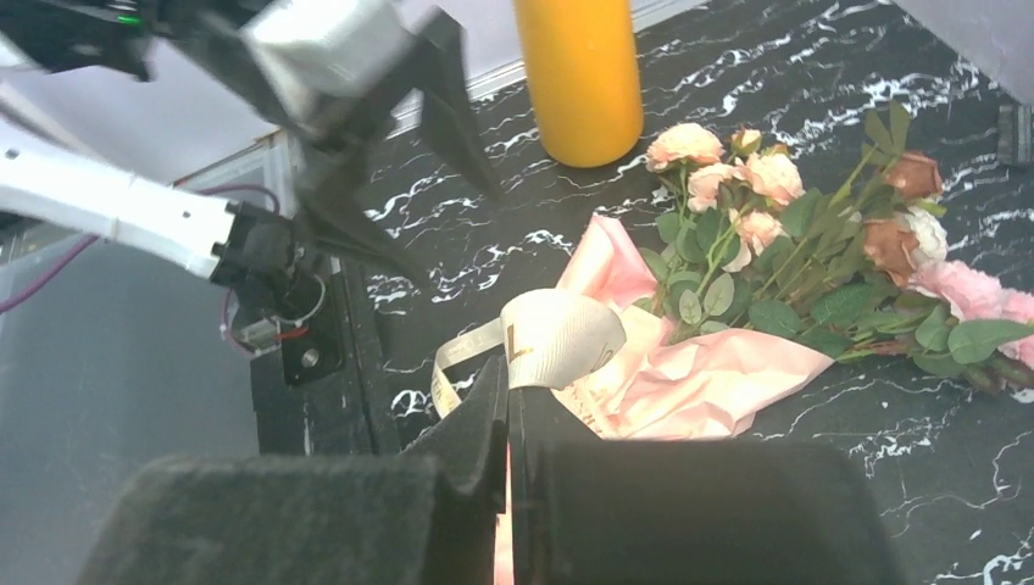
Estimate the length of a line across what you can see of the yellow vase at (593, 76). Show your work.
Actual span ≈ 11.2 cm
Edge pixels: (528, 88), (638, 69)
Span in pixels = √((638 - 528)² + (88 - 69)²) = 112 px
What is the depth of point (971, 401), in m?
0.42
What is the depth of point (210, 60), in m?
0.28
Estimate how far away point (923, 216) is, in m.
0.43
